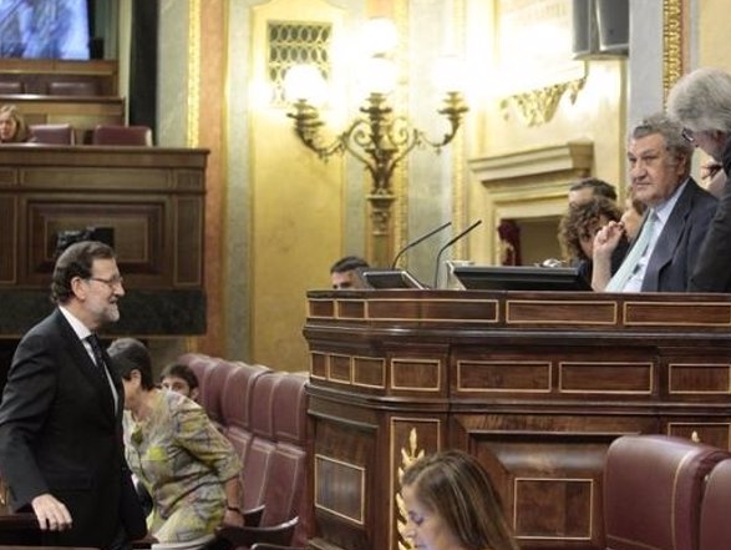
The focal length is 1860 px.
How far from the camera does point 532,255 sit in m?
11.2

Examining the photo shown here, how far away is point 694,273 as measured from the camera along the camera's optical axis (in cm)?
463

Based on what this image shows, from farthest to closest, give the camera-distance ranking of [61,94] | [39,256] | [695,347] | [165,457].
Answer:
[61,94] > [39,256] > [165,457] > [695,347]

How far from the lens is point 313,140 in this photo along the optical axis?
12.2m

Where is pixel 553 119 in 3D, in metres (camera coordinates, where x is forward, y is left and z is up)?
(10.32, -1.04, 0.86)

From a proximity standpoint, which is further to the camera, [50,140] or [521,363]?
[50,140]

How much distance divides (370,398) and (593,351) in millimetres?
574

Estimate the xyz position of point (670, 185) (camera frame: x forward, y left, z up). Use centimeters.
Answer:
(485, -80, 23)

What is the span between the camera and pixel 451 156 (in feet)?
39.8

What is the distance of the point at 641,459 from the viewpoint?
348 centimetres

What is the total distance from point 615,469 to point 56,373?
5.89 ft

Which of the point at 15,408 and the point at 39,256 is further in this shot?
the point at 39,256

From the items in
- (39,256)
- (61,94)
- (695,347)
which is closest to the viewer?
(695,347)

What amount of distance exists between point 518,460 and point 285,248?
25.8 ft

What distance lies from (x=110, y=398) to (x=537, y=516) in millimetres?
1197

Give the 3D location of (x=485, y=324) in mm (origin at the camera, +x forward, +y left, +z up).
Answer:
(4500, -289, -120)

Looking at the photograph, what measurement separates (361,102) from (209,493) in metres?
6.23

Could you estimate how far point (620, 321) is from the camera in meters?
4.50

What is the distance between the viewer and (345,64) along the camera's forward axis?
40.3ft

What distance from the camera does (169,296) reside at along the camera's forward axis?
10.7 metres

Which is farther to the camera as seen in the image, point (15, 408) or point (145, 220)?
point (145, 220)

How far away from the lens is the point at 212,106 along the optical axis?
12205 millimetres

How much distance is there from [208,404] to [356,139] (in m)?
4.32
